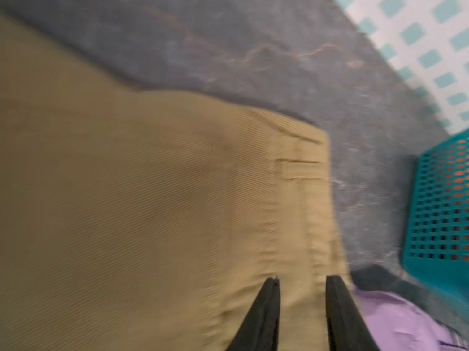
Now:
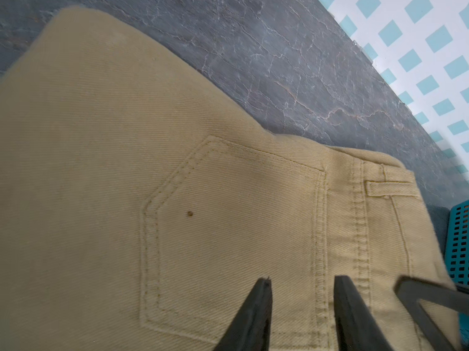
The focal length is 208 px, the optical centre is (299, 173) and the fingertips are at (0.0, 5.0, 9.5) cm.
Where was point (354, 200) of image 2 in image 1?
[266, 181]
